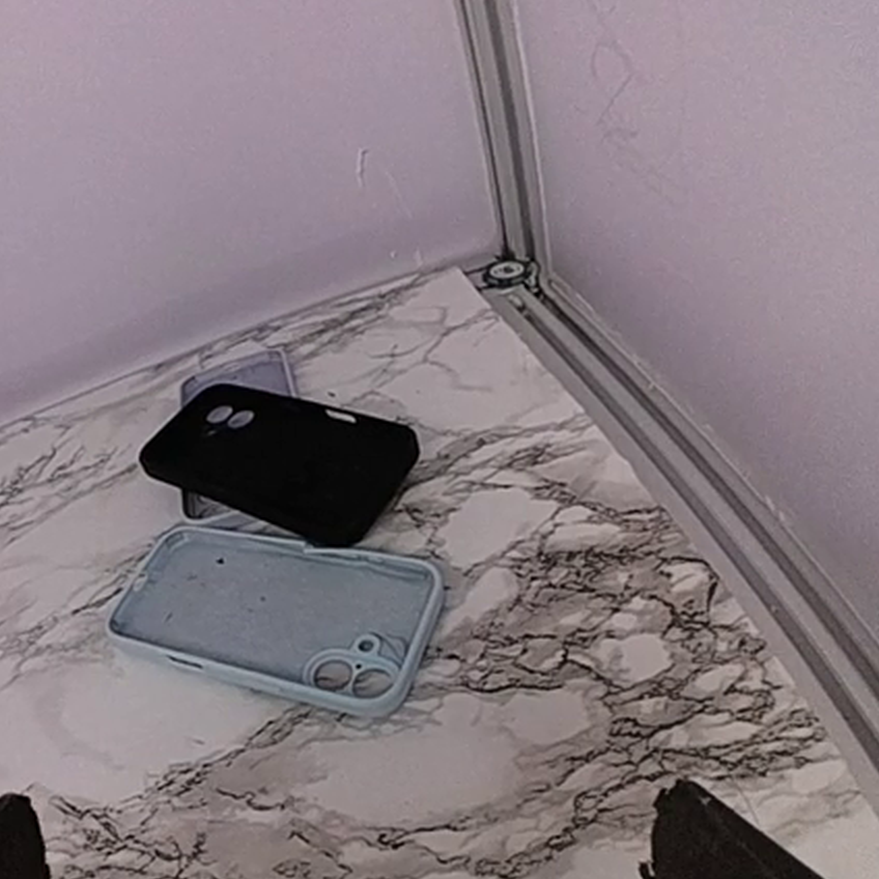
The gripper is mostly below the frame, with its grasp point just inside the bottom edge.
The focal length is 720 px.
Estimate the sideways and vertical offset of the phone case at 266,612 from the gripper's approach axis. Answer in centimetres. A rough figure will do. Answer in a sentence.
To center the phone case at 266,612 on the tool axis, the gripper moves 4 cm left and 11 cm down.

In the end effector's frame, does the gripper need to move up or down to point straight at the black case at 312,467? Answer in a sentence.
To aim directly at the black case at 312,467, the end effector must shift, in its own frame, down.

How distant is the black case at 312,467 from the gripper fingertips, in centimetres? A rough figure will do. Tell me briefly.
My estimate: 27 cm.

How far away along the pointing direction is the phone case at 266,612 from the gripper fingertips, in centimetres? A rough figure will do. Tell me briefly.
20 cm forward.

